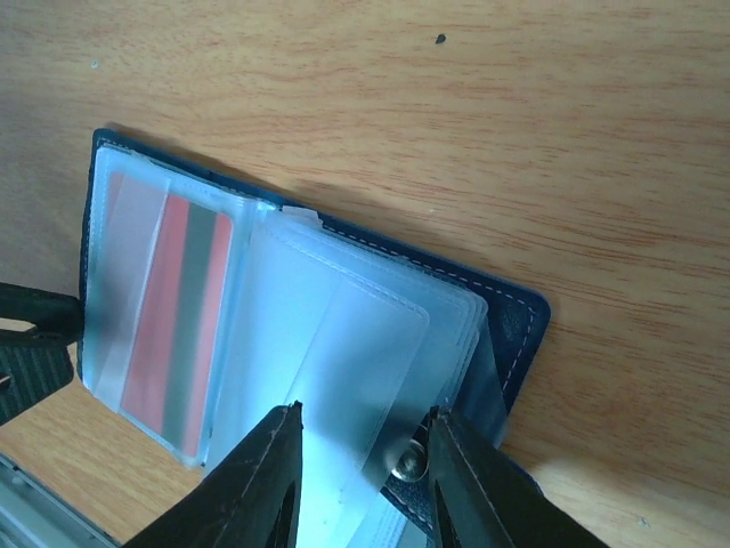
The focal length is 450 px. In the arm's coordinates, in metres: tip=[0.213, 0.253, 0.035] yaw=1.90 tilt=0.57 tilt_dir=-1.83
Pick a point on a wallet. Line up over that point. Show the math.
Wallet: at (236, 301)
Going straight down, the gripper lands at: (370, 424)
Gap right in the picture: about -0.049 m
Gap up in the picture: about 0.020 m
Picture right, in the arm's axes = (cos(yaw), sin(yaw)) = (cos(1.90), sin(1.90)) = (-0.323, 0.946)
Picture up, in the arm's axes = (-sin(yaw), cos(yaw)) = (-0.946, -0.323)
Move = gap right * picture right + gap up * picture up = -0.049 * (-0.323, 0.946) + 0.020 * (-0.946, -0.323) = (-0.003, -0.053) m
Goal = tip + move = (0.213, 0.253) + (-0.003, -0.053) = (0.210, 0.200) m
Distance to move = sqrt((-0.003)^2 + (-0.053)^2) = 0.053 m
Lined up before moving (within 0.02 m)? 0.053 >= 0.02, so no
